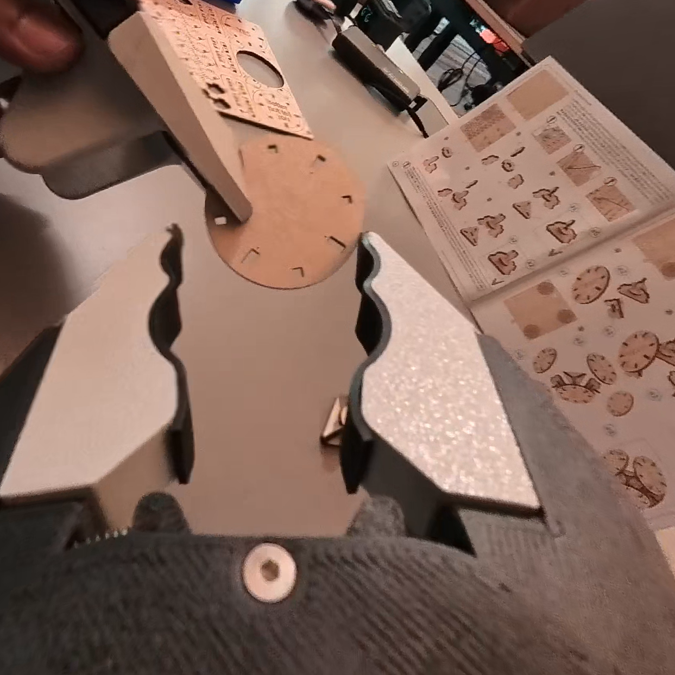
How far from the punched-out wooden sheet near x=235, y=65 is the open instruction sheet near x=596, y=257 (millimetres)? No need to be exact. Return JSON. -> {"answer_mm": 340}
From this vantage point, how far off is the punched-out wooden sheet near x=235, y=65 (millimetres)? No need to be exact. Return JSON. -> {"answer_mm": 355}
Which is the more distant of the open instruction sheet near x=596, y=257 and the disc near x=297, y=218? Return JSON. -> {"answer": "open instruction sheet"}
